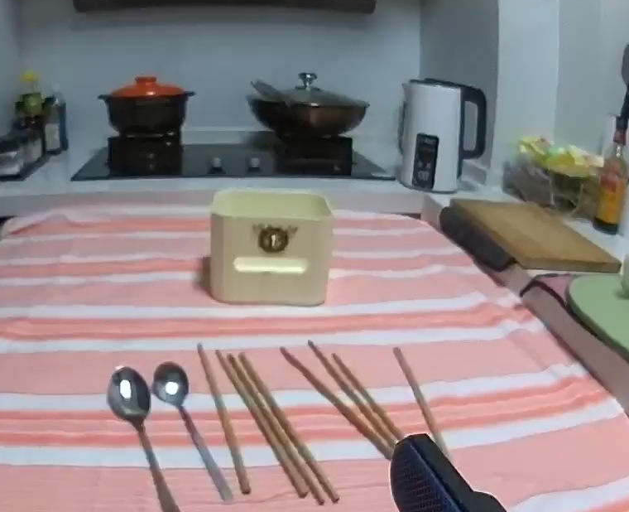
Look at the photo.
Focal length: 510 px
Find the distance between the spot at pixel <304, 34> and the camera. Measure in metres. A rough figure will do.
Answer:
About 1.50 m.
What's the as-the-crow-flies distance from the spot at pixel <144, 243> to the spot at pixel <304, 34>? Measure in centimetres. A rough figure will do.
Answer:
About 97 cm.
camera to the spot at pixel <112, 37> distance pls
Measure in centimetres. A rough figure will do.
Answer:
About 137 cm.
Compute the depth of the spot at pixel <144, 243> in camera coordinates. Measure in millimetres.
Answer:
About 851 mm.
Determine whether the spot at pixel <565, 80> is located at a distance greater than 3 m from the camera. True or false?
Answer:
False.
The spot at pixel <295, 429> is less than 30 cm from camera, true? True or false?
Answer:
False.
